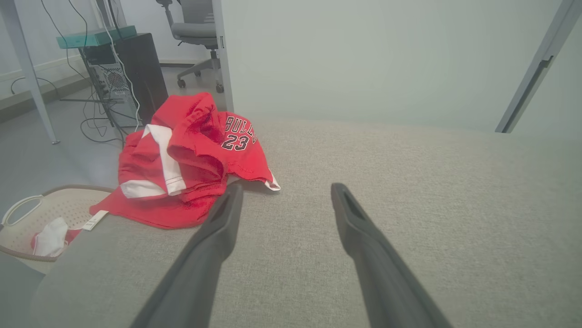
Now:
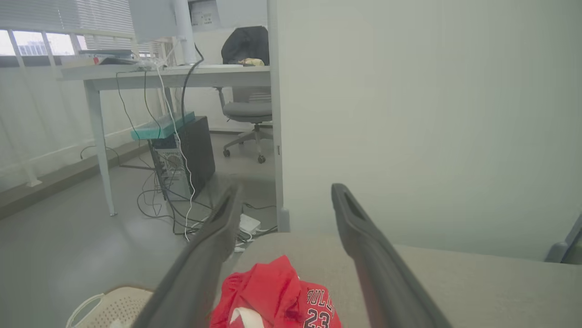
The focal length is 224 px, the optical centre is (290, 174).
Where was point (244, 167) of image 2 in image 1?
hidden
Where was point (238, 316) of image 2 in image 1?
[149, 131]
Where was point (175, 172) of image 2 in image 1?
[118, 93]
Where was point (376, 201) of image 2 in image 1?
[325, 98]
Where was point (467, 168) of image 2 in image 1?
[411, 56]
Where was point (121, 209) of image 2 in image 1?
[64, 138]
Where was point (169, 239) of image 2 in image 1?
hidden
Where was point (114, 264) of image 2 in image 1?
[60, 184]
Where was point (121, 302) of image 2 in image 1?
[64, 204]
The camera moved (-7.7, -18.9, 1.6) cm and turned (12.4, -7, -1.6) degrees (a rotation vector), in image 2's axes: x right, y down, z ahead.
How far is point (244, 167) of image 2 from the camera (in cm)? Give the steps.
In image 1: hidden, so can't triangulate
Depth by eye ≈ 208.5 cm
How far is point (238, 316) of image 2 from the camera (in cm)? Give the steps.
In image 1: (149, 131)
Lens distortion: small
With the camera's turn undone = (149, 131) rotated by (-12.4, 7, 1.6) degrees = (187, 178)
Parallax in y = 178 - 316 = -138 px
Pixels from centre = 178 - 174 = 4 px
Depth = (focal length * move down - pixels from centre * move ahead) / parallax = (224 * (-18.9) - 4 * 1.6) / (-138) = (-4233.6 - 6.4) / (-138) = -4240 / (-138) = 30.7 cm
